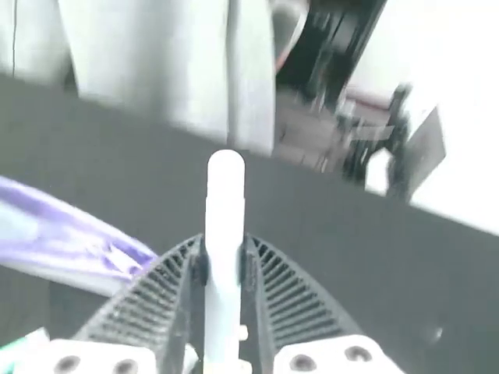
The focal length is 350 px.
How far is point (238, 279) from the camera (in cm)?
12.6
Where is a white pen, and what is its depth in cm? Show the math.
Position in the image: (224, 226)
Edge pixels: (207, 261), (240, 262)
Apparent span = √((240 − 207)² + (262 − 261)²) = 33 px
Actual span ≈ 1.1 cm
Depth = focal length × actual span / apparent span = 350 × 1.1 / 33 = 11.7 cm
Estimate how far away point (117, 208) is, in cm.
39.9
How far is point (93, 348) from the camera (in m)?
0.074
